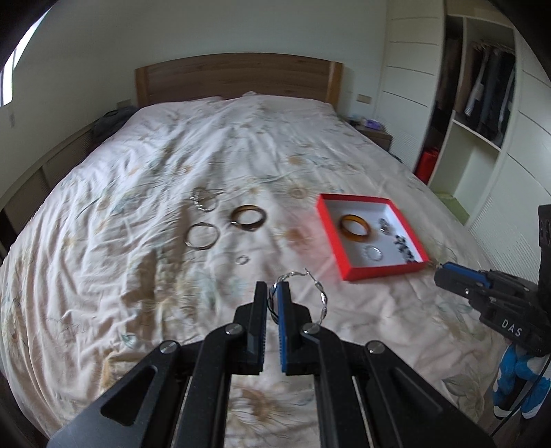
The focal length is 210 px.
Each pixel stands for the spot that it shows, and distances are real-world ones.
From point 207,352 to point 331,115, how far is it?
1611mm

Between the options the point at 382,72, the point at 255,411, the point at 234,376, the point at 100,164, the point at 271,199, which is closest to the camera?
the point at 255,411

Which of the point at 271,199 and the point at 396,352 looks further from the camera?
the point at 271,199

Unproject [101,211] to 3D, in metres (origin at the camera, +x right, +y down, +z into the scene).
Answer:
(-0.461, -0.056, 0.428)

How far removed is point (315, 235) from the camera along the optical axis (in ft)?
1.413

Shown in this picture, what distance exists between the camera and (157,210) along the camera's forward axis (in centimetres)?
43.9

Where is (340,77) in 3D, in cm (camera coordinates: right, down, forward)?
(61.4, -141.5, 149.0)

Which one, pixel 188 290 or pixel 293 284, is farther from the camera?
pixel 293 284

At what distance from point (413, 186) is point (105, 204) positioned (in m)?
0.969

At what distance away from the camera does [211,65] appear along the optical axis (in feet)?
4.328

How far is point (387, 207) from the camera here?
49.0cm

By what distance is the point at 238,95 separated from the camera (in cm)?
154.0

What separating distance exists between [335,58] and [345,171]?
5.345 ft

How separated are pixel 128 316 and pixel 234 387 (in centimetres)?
18.3

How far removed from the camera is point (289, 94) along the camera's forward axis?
1591 millimetres

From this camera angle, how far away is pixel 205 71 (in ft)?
4.419

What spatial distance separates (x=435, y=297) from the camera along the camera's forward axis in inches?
12.54

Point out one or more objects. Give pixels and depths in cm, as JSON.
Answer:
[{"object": "bed", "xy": [138, 275], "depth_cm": 29.8}]
